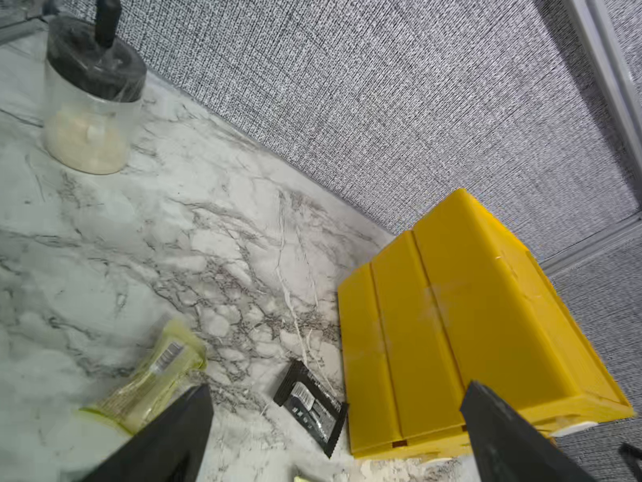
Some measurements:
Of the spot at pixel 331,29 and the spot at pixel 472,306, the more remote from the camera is the spot at pixel 331,29.
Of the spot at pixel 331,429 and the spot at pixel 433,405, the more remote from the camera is the spot at pixel 331,429.
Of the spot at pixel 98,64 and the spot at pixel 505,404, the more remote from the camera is the spot at pixel 98,64.
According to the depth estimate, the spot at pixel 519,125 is 51.6 centimetres from the camera.
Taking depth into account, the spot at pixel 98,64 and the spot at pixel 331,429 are 36.6 centimetres apart.
